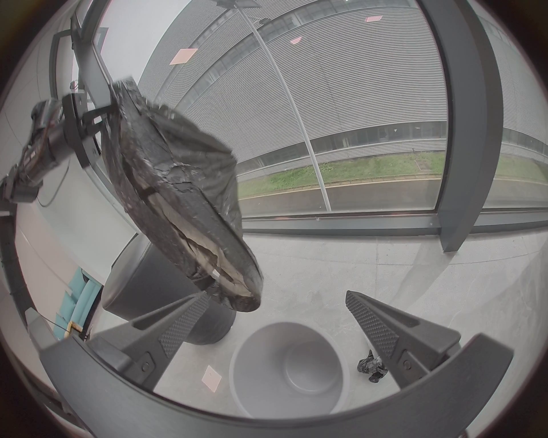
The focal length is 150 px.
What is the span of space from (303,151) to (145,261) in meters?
0.572

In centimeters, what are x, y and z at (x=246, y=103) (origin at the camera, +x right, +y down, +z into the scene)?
(-9.2, -39.3, 41.5)

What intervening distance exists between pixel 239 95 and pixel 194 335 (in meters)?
0.829

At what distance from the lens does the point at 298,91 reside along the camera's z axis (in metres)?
0.339

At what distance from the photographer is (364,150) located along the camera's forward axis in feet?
1.296

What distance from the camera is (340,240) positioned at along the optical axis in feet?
1.952

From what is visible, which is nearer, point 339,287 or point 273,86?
point 273,86

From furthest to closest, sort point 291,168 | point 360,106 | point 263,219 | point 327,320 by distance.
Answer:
point 263,219
point 291,168
point 327,320
point 360,106

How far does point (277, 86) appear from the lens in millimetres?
346

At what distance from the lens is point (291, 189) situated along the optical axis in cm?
64.1

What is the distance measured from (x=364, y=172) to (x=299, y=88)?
338 mm

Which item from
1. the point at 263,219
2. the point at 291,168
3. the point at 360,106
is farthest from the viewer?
the point at 263,219

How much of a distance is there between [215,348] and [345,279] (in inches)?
23.30

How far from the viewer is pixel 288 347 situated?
1.174 feet

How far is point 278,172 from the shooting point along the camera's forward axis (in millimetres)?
592

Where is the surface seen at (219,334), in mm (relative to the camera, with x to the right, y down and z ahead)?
(-209, 442, 471)

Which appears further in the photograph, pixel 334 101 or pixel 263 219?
pixel 263 219

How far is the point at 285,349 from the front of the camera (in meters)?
0.352

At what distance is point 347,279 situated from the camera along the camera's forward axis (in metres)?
0.473

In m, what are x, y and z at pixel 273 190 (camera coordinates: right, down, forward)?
(0.001, -0.137, 0.682)

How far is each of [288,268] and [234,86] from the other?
2.362 feet

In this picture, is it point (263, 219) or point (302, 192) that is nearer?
point (302, 192)

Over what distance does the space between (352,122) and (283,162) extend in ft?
0.924
